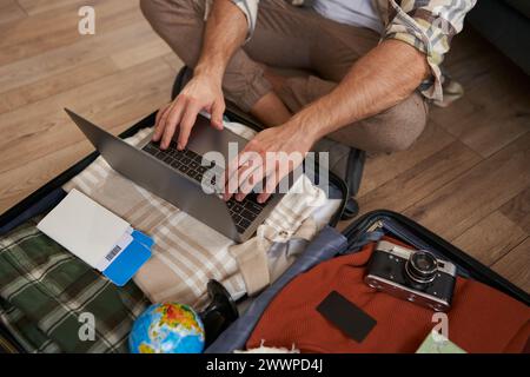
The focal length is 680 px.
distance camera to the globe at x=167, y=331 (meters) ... 0.89
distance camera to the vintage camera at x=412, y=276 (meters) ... 0.95
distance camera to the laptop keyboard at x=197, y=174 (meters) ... 1.08
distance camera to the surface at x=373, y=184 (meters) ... 1.35
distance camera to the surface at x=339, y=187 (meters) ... 1.14
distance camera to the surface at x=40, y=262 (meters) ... 1.02
